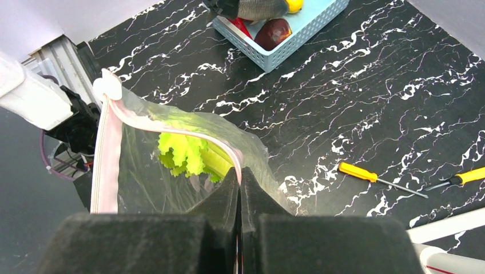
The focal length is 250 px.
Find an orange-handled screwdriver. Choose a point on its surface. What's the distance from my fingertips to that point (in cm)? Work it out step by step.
Where the fingertips would meet: at (239, 171), depth ≈ 14.9 cm
Orange-handled screwdriver: at (348, 168), depth ≈ 46.0 cm
Forward = object depth − fingertip depth = 46.0 − 14.9 = 31.1 cm
Right of the fingertips ≈ 19.8 cm
Down from the fingertips ≈ 3.5 cm
Straight-line distance = √(forward² + right² + down²) = √(31.1² + 19.8² + 3.5²) = 37.0 cm
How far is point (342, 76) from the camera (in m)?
0.540
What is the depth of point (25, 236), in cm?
47.7
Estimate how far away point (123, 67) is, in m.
0.591
